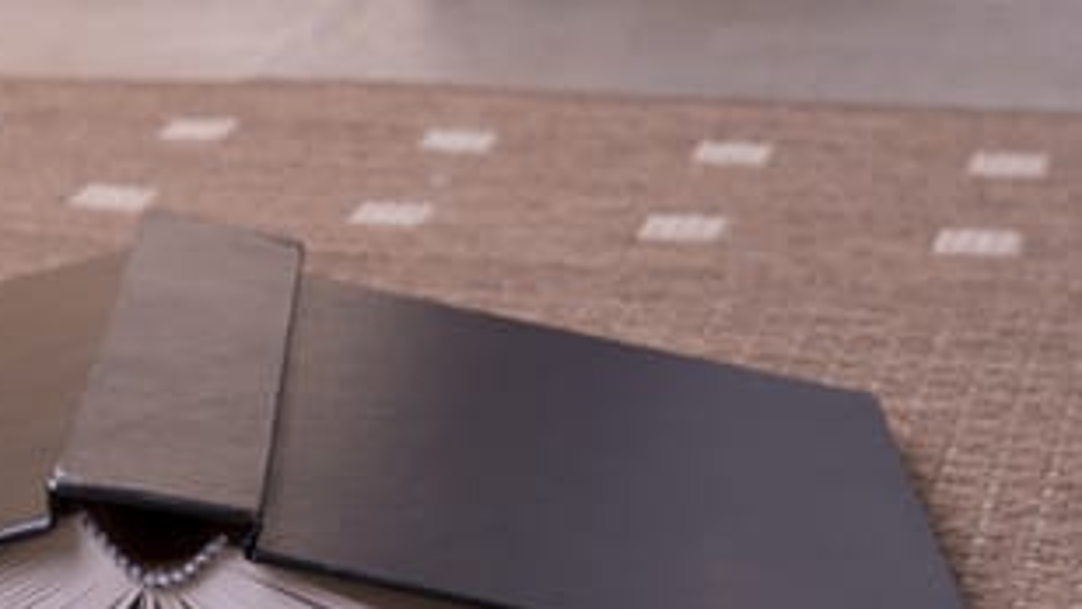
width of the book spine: 1.4 inches
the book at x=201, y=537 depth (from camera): 31.9 inches
